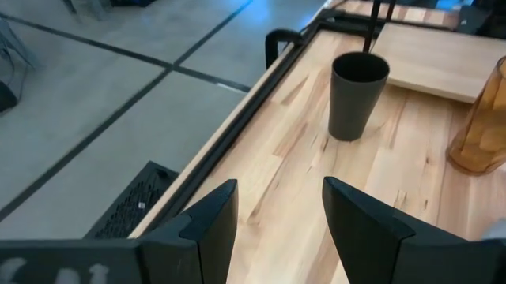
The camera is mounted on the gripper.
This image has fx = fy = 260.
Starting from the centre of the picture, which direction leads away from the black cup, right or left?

left

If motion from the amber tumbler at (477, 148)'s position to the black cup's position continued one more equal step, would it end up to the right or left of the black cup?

left

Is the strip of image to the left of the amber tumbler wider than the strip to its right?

yes

